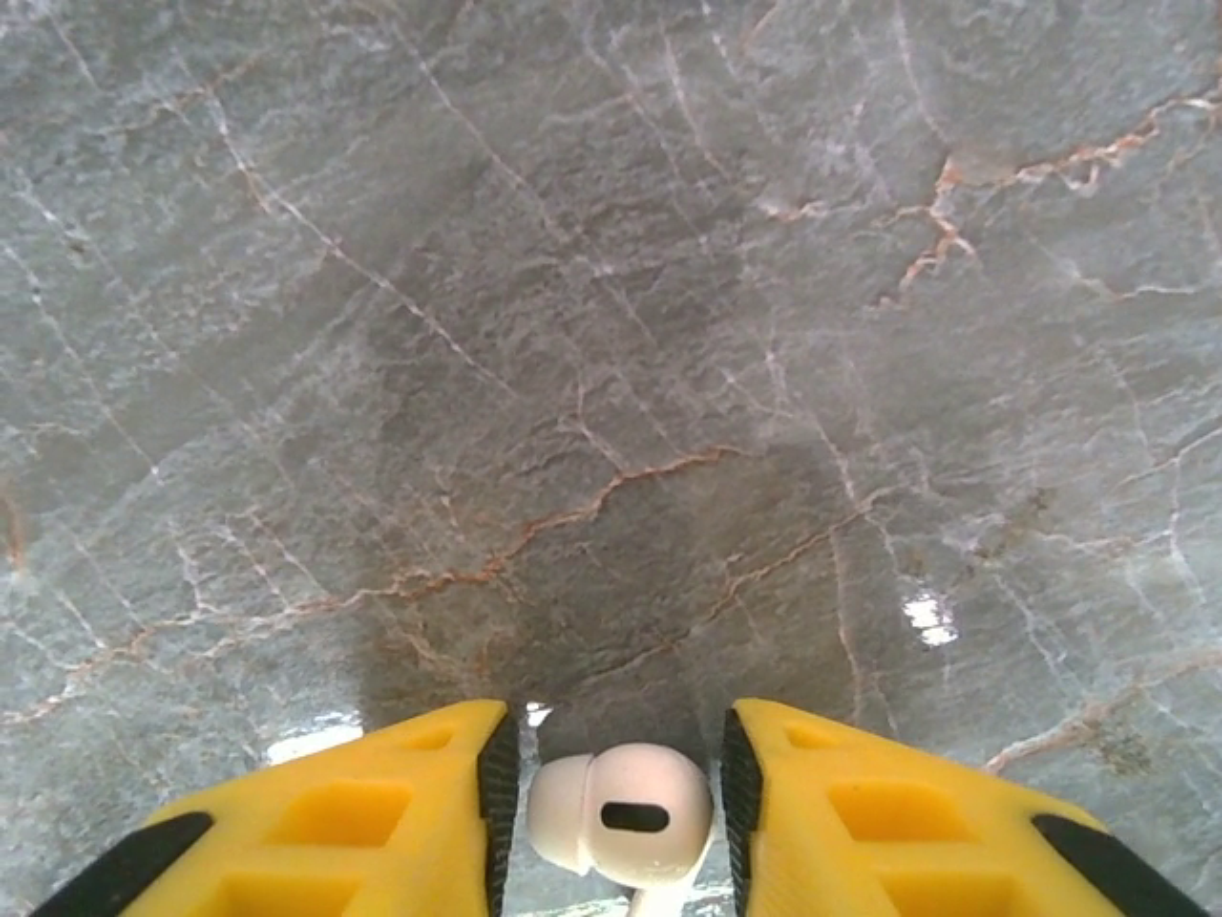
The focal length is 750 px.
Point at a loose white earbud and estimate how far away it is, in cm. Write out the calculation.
Position in the image: (615, 816)
Edge pixels: (527, 830), (711, 830)
Span in pixels = 711 - 527 = 184 px
Physical span ≈ 2.1 cm
Depth = focal length · physical span / span in pixels = 750 · 2.1 / 184 = 8.6 cm
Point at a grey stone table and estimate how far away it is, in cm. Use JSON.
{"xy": [611, 344], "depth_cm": 8.0}
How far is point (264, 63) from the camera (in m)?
0.072
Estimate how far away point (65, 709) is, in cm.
9.1
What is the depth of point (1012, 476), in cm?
8.5
